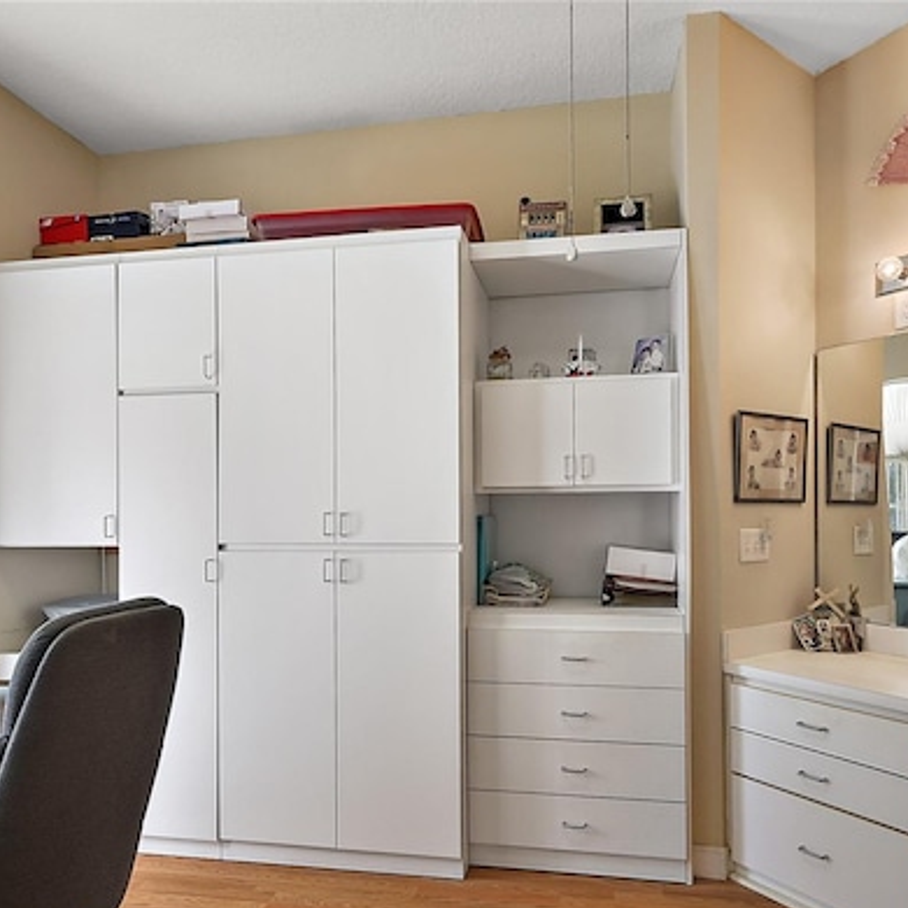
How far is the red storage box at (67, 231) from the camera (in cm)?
294.9
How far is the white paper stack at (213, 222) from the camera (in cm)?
278.7
